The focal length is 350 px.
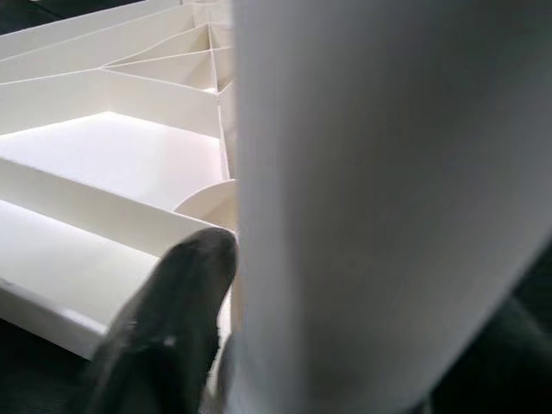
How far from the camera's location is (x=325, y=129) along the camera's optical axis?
8.8 cm

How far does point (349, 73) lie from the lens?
0.238ft

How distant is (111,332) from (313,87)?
0.069 m

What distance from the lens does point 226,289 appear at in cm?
7.2

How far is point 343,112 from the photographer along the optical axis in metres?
0.080

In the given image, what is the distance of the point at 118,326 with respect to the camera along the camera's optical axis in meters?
0.061

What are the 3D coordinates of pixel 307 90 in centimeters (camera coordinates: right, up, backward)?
(0.8, 2.9, -9.0)

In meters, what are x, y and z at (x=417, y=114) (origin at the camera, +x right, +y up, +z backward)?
(0.030, 0.019, -0.073)

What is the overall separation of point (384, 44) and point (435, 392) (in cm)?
6.4

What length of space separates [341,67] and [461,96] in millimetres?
28

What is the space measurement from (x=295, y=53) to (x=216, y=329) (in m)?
0.069

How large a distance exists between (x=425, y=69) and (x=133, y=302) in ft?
0.240

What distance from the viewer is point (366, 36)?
6.7 centimetres

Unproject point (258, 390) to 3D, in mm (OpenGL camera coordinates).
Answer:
(-4, -39, -72)

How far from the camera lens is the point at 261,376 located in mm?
70

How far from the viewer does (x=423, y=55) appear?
0.066 metres

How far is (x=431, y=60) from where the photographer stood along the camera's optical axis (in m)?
0.068
